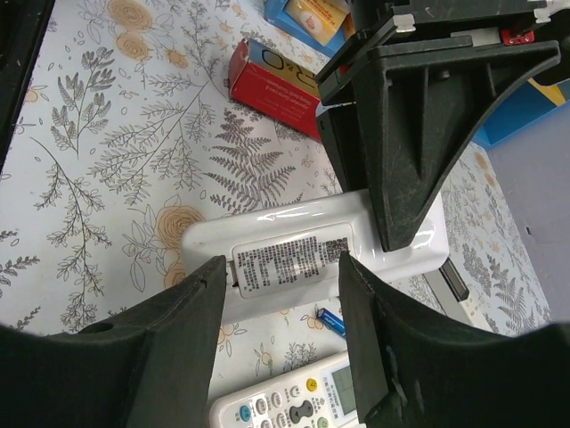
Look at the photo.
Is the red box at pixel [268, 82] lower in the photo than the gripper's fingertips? No.
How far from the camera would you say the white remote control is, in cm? About 23.6 cm.
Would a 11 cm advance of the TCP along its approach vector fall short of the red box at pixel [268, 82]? Yes.
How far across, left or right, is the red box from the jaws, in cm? 1.6 cm left.
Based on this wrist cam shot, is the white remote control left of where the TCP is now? No.
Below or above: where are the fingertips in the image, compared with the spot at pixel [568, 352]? Above.
